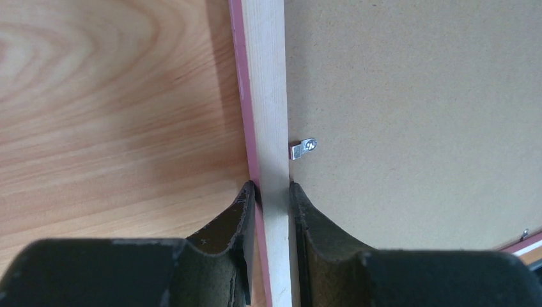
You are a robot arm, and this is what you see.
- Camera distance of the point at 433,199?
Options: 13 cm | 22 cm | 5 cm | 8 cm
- 22 cm
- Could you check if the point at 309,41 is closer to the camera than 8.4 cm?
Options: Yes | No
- No
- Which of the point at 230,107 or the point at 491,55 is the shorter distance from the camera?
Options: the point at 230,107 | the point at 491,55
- the point at 230,107
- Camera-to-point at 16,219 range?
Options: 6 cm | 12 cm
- 12 cm
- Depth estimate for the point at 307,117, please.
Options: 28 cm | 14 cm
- 14 cm
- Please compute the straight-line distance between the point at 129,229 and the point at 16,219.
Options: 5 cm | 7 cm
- 5 cm
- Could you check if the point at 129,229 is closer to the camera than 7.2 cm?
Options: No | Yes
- No
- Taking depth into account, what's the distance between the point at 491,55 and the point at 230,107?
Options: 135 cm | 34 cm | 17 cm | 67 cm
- 17 cm
